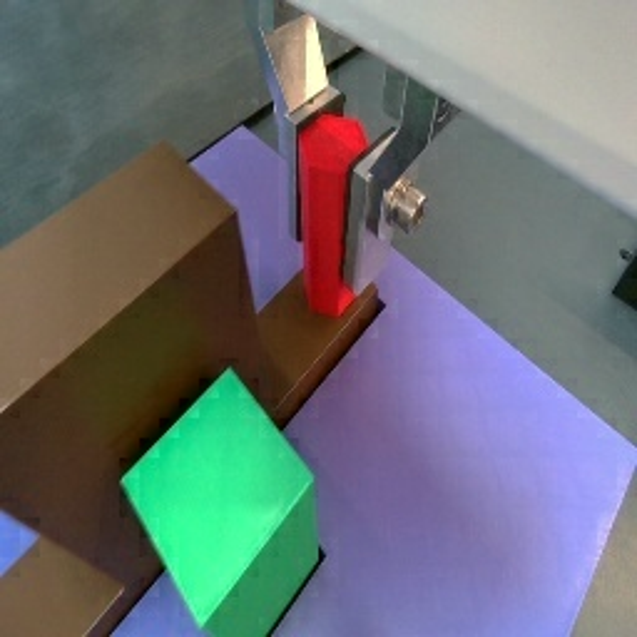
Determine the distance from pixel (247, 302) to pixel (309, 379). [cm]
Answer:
about 5.8 centimeters
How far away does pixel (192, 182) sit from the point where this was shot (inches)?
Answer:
about 3.5 inches
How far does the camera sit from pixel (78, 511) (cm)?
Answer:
about 8.7 centimeters
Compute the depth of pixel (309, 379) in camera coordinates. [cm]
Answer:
about 15.1 centimeters
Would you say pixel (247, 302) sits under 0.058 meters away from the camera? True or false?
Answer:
false
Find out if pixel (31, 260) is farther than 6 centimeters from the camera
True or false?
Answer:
true
